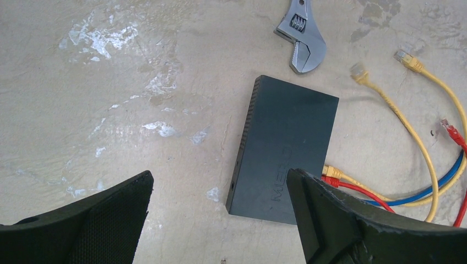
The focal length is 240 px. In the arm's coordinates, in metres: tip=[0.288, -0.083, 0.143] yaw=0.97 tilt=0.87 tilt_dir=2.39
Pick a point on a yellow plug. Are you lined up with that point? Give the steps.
Yellow plug: pixel (411, 62)
Spot straight below the gripper: (209, 155)
Error right in the picture ≈ 0.271 m
Error up in the picture ≈ 0.124 m
Picture right, in the arm's axes = (cos(yaw), sin(yaw)) = (cos(0.97), sin(0.97)) = (0.565, 0.825)
Picture up, in the arm's axes = (-sin(yaw), cos(yaw)) = (-0.825, 0.565)
Move = error right * picture right + error up * picture up = 0.271 * (0.565, 0.825) + 0.124 * (-0.825, 0.565) = (0.051, 0.294) m
Target = tip + move = (0.288, -0.083) + (0.051, 0.294) = (0.339, 0.211) m
Length of the move = sqrt(0.051^2 + 0.294^2) = 0.298 m
Lined up (within 0.02 m)? 0.298 >= 0.02, so no
